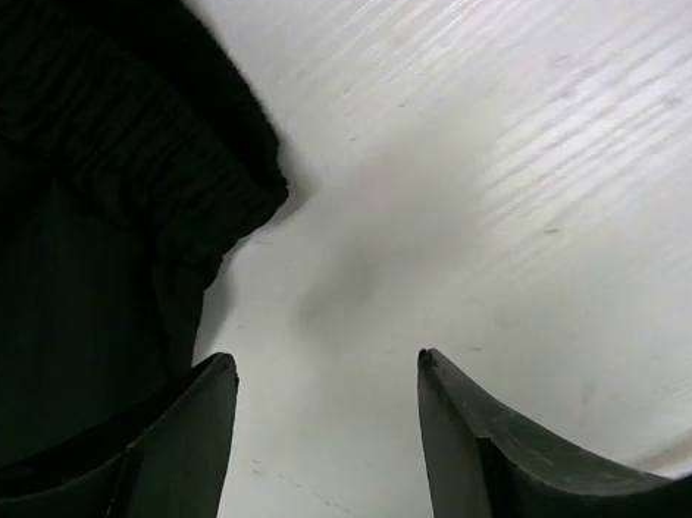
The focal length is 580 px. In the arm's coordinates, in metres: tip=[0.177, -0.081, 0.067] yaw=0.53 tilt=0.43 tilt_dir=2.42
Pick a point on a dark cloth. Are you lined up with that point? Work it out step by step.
Dark cloth: at (74, 150)
Spot straight below the gripper: (349, 287)
Offset right in the image ≈ -0.082 m
Offset up in the image ≈ 0.044 m
Image right, in the arm's axes = (cos(yaw), sin(yaw)) = (cos(0.53), sin(0.53)) = (0.863, 0.506)
Image up, in the arm's axes = (-sin(yaw), cos(yaw)) = (-0.506, 0.863)
Move = offset right · image right + offset up · image up = -0.082 · (0.863, 0.506) + 0.044 · (-0.506, 0.863) = (-0.093, -0.004) m
Goal = tip + move = (0.177, -0.081) + (-0.093, -0.004) = (0.084, -0.085) m
Length of the move = √((-0.093)² + (-0.004)²) = 0.093 m
Lined up (within 0.02 m)? 0.093 ≥ 0.02, so no
